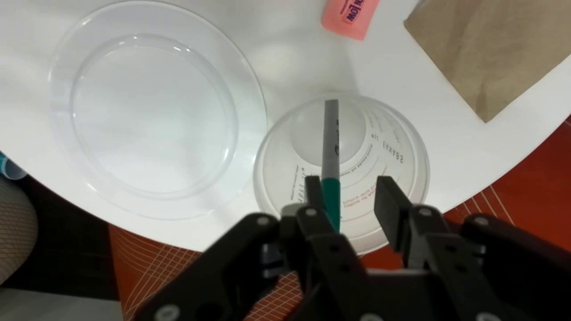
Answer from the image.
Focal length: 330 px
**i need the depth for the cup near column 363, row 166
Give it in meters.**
~0.238 meters

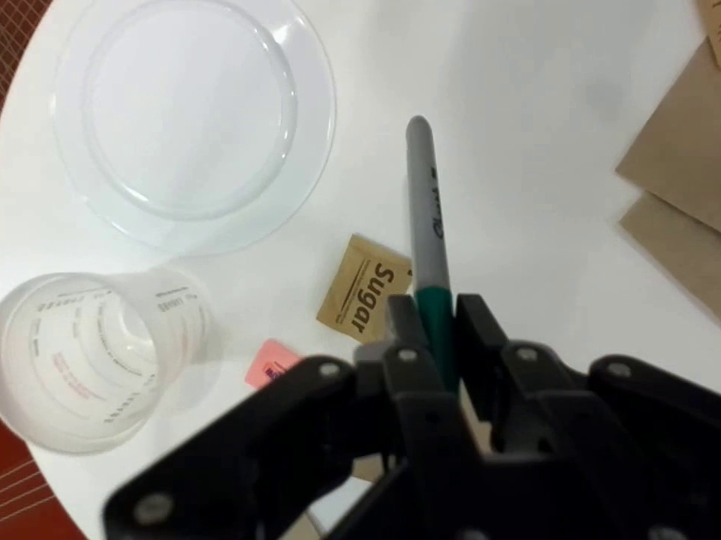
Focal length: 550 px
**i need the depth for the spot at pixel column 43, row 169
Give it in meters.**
~0.367 meters

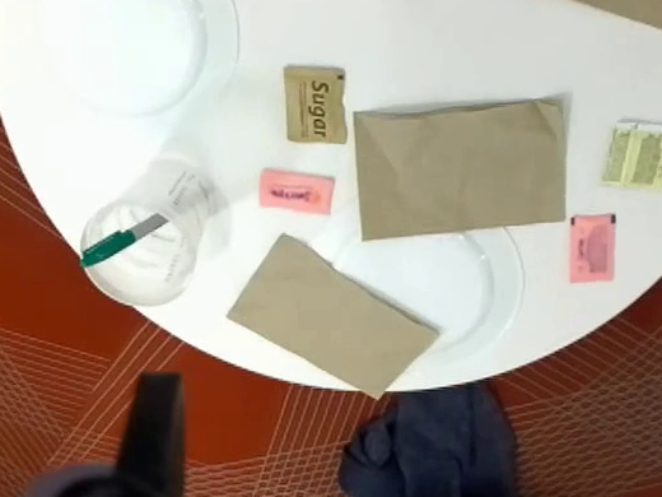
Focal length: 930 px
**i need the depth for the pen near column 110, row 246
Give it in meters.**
~0.704 meters

